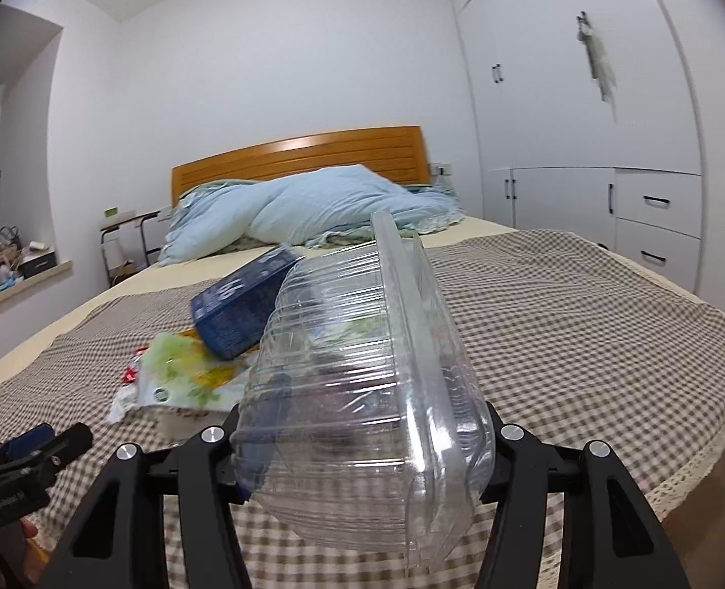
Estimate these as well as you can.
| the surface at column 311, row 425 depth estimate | 0.077 metres |
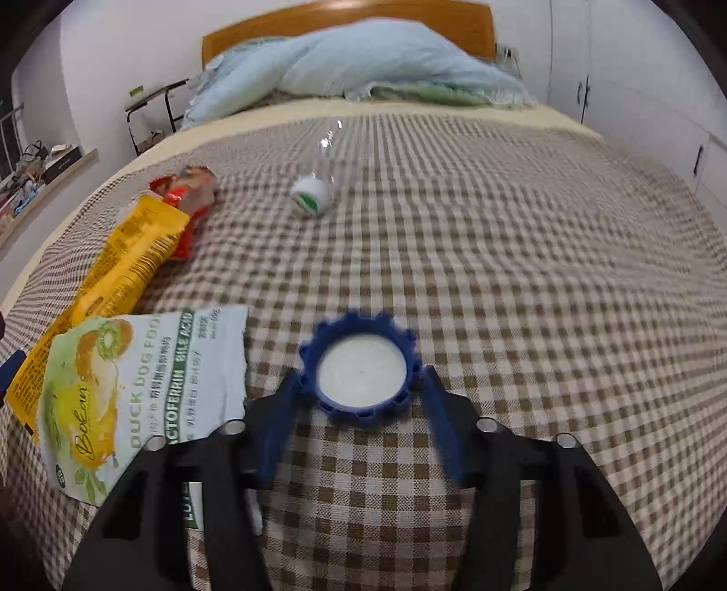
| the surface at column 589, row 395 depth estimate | 0.099 metres |
